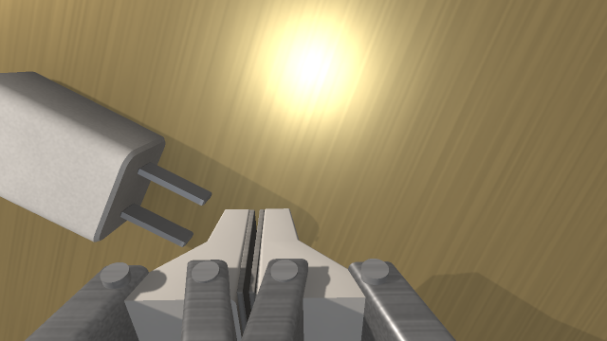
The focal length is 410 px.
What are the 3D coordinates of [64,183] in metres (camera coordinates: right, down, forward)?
(-0.054, 0.003, 0.092)

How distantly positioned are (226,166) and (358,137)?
36 millimetres

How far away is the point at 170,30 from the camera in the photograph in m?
0.104

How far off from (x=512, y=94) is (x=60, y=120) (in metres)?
0.106

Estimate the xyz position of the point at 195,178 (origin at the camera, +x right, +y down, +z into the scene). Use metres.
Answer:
(-0.030, 0.002, 0.114)

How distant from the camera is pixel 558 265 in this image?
0.112 meters

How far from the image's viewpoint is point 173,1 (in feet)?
0.334

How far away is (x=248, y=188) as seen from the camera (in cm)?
11.3

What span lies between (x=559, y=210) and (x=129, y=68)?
11.8 cm

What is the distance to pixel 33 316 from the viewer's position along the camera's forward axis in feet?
0.431

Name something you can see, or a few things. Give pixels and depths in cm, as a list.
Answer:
- plug (82,161): 9.1 cm

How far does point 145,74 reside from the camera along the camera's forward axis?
0.107 m

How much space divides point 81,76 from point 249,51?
46 mm

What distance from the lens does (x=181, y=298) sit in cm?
6.8

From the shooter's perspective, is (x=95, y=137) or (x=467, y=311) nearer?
(x=95, y=137)

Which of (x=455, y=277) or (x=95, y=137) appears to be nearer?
(x=95, y=137)

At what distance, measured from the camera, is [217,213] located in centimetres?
11.6

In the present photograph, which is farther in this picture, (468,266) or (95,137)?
(468,266)
